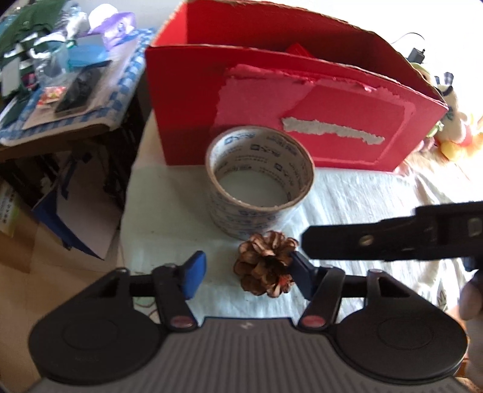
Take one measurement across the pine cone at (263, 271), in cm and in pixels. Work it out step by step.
Actual size ≈ 4.5 cm
Opposite edges: (261, 295), (268, 232)
Size in pixels = √((268 - 261)² + (295 - 232)²) = 63 px
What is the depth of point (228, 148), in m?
0.189
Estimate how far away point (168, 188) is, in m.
0.213
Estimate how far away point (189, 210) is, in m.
0.204
